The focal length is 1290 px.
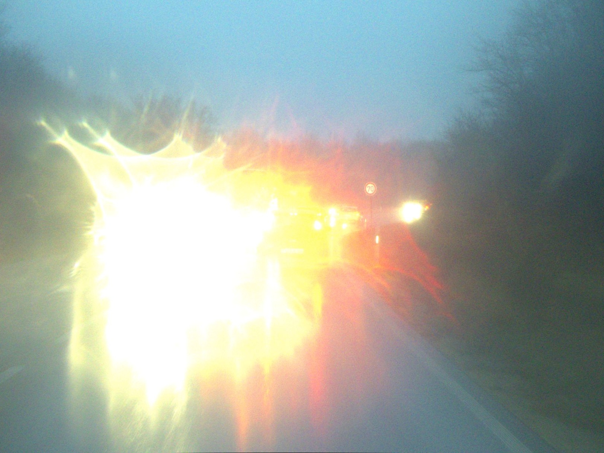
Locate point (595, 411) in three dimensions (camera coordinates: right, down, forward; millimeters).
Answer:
(2224, 1393, 9861)

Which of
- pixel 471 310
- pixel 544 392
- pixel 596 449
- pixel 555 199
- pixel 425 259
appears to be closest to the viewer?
pixel 596 449

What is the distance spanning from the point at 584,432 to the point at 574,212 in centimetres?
2113

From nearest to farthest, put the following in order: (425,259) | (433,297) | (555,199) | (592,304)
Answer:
1. (433,297)
2. (592,304)
3. (555,199)
4. (425,259)

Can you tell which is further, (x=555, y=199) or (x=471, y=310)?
(x=555, y=199)

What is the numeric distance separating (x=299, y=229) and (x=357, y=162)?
4483cm

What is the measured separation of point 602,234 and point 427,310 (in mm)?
11429

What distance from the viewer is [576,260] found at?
2750 cm

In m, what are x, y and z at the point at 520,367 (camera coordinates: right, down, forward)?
(2.10, 1.35, 12.49)

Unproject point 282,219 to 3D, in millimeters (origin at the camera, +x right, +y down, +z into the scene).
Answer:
(-445, -156, 28756)

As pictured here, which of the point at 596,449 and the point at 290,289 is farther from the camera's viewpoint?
the point at 290,289

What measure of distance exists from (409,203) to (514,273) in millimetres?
38235

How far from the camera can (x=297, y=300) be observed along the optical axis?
28.7 m

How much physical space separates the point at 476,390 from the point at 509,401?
1033mm

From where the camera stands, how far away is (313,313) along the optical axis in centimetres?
2853

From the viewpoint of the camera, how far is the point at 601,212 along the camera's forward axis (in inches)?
1111

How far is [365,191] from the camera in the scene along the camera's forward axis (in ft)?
241

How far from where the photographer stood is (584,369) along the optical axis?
1100 centimetres

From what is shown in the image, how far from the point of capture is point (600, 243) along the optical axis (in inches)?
1156

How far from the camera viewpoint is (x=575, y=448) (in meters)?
8.80

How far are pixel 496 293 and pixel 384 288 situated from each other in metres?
52.8

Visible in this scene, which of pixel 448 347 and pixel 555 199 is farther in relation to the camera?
pixel 555 199

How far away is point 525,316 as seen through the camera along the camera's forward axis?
17.6m
